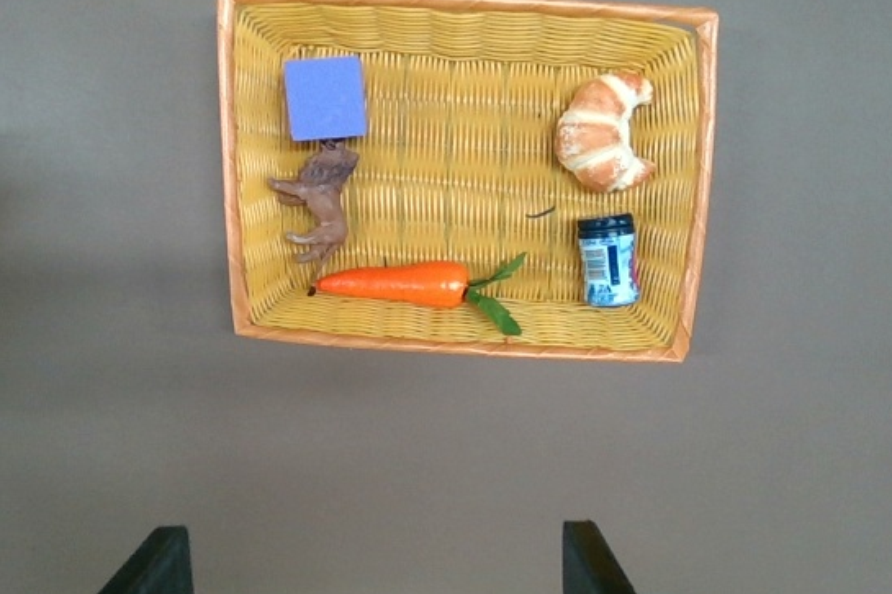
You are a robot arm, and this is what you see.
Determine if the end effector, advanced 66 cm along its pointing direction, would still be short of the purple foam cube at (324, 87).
no

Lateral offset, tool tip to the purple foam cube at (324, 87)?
62 mm to the left

